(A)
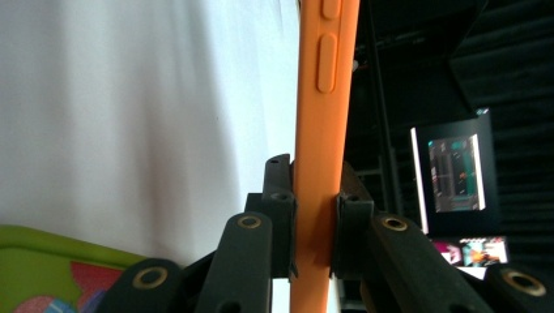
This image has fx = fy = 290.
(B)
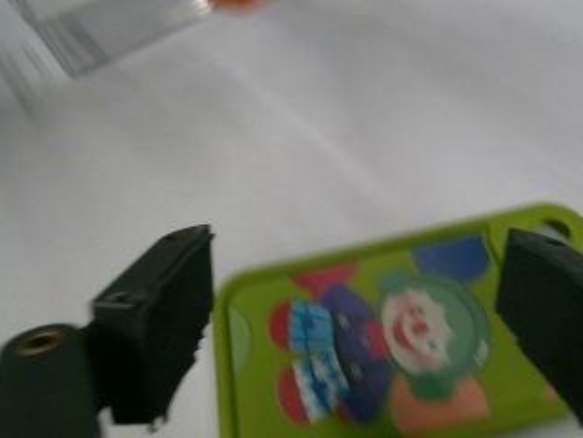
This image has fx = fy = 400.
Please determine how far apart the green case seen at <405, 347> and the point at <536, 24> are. 23.6 cm.
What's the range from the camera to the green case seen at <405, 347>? 13.4 cm.
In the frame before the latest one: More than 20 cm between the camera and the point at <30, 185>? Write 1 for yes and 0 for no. 0
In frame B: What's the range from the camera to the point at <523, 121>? 20.0 cm.
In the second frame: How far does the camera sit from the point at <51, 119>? 25.7 cm.
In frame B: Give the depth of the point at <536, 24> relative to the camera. 24.5 cm.
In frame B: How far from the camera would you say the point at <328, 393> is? 12.9 cm.
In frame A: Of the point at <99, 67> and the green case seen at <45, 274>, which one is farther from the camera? The point at <99, 67>.
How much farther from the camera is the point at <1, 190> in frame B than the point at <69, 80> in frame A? 11.7 cm.
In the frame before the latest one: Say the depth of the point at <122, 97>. 13.0 cm.
